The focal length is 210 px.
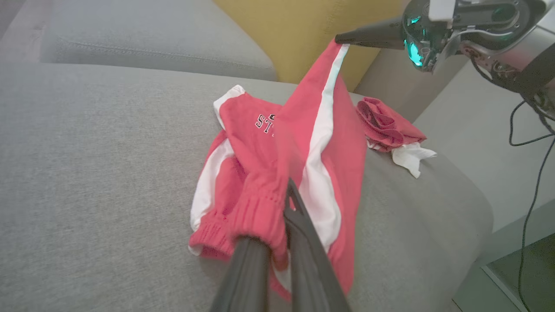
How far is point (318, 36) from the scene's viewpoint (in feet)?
1.961

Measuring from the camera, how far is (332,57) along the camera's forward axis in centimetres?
24.4

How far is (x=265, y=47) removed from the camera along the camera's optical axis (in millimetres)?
760

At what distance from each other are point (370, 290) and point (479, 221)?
1.202 feet

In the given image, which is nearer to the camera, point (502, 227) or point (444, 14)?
point (444, 14)

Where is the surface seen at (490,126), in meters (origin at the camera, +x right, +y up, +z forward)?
(0.775, 0.143, 0.736)

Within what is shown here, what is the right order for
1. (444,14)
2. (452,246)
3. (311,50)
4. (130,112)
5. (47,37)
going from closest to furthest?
(444,14)
(130,112)
(452,246)
(47,37)
(311,50)

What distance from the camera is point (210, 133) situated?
25.6cm

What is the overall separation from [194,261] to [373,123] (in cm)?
36.6

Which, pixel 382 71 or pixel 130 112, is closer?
pixel 130 112

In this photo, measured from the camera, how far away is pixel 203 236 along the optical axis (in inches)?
5.99

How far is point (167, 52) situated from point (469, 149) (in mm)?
1062

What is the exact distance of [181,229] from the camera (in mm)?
170

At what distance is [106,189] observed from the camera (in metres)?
0.168

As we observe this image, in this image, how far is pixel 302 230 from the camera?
72mm

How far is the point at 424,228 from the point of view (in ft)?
0.998

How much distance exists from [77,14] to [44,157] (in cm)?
47.3

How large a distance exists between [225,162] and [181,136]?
0.068 metres

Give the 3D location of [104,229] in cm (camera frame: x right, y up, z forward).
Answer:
(-12.6, -4.6, 15.0)

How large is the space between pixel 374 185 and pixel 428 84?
2.154 feet

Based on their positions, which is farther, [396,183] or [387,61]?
[387,61]

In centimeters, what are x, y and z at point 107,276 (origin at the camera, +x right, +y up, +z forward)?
(-11.1, -7.3, 13.4)

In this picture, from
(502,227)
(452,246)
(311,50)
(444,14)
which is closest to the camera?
(444,14)
